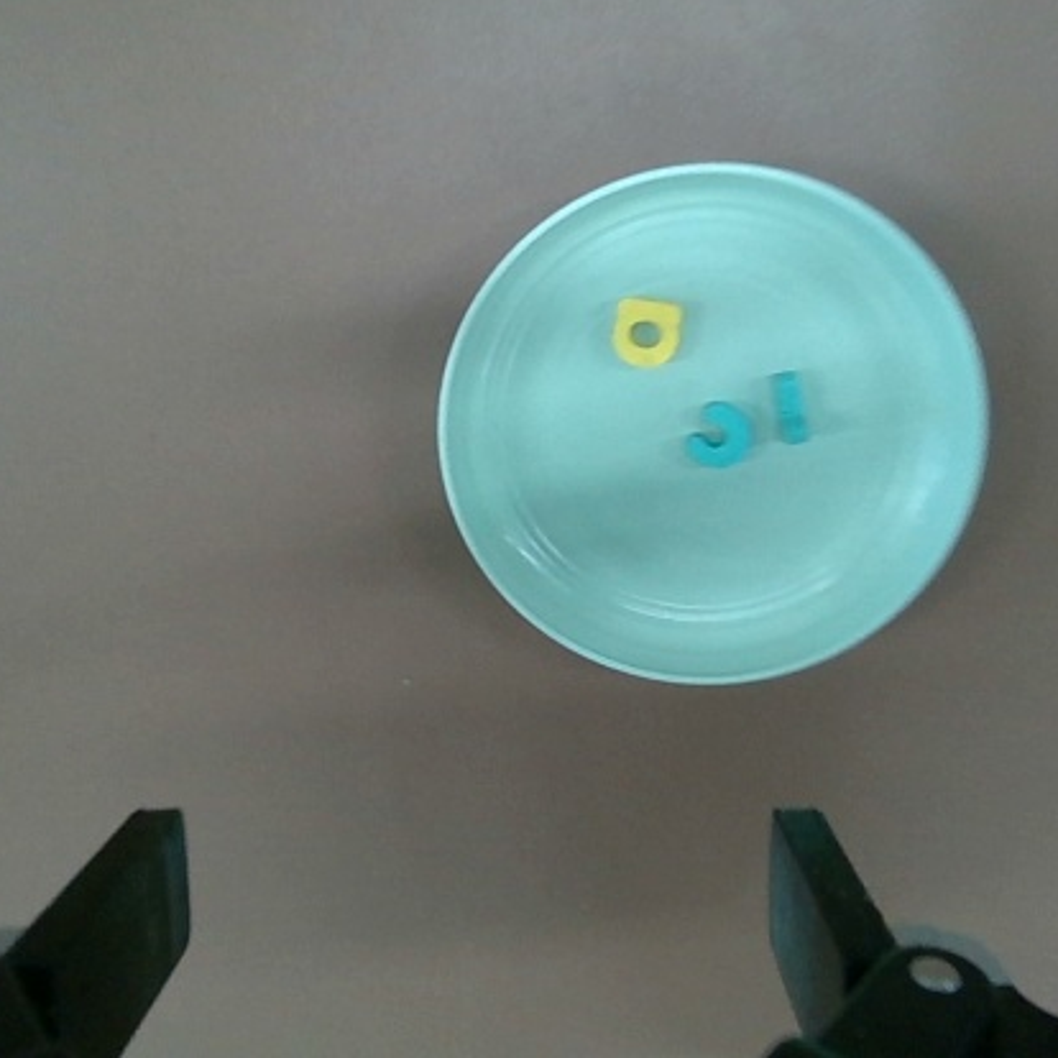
> The plate width?
(a) 7.8 inches (b) 15.4 inches
(a)
> Estimate how far from the lens the plate is.
(a) 27.0 inches (b) 14.7 inches
(b)
